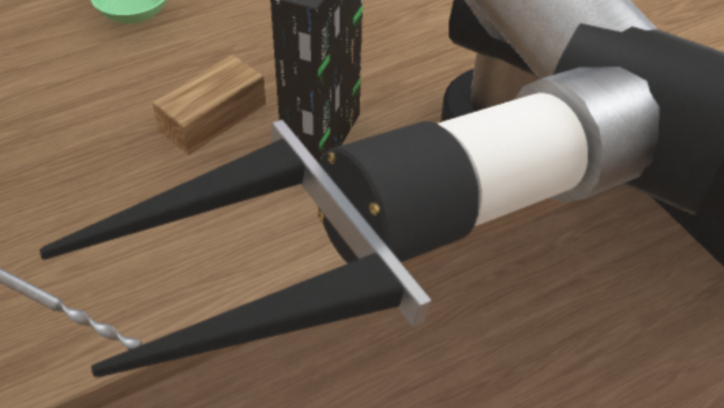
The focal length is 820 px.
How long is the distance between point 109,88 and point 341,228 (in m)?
0.507

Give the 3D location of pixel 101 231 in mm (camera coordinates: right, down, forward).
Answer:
(-104, 11, 323)

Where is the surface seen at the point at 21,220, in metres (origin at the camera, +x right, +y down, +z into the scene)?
(-0.286, 0.014, 0.676)

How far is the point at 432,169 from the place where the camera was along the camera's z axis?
1.142ft

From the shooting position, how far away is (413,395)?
147.9cm

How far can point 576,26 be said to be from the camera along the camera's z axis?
43.5 cm

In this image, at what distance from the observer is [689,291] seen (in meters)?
1.637

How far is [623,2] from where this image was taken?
0.442 meters

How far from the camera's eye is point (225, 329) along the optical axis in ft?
0.979

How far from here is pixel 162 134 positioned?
743mm

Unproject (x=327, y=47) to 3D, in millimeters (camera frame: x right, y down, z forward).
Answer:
(-26, -120, 620)

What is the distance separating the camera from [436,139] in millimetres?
358

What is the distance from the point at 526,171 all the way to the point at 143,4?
24.18 inches

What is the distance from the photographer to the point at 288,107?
658 mm
